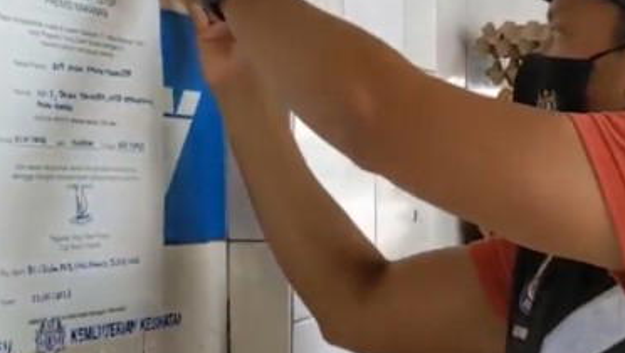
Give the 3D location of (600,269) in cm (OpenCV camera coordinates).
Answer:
(27, 9, 115)

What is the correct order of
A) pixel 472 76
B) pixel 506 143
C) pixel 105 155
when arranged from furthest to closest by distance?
pixel 472 76 > pixel 105 155 > pixel 506 143

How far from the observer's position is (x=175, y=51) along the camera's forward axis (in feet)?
4.50

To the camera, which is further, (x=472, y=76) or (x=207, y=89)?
(x=472, y=76)

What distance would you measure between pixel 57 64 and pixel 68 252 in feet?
0.59

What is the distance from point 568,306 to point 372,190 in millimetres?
513

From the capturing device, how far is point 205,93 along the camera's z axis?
1.42m

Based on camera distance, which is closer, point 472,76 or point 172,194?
point 172,194

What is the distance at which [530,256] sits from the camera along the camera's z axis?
1.28 meters

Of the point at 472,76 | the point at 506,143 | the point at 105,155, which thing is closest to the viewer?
the point at 506,143

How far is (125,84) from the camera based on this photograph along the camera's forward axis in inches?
50.4

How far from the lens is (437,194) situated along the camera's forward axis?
98 centimetres

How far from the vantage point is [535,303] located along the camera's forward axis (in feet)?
3.94

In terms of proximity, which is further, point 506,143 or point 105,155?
point 105,155

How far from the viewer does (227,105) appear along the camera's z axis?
138 cm

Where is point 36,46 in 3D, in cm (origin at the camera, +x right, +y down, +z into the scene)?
(-25, -12, 116)

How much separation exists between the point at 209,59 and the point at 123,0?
13 cm

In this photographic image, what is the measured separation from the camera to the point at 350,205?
5.13ft

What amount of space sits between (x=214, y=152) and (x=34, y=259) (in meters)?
0.33

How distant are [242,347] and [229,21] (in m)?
0.45

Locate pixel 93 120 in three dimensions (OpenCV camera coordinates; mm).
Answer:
(-215, -55, 1230)

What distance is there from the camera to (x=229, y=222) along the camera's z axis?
1454mm

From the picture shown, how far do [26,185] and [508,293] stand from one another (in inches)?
22.5
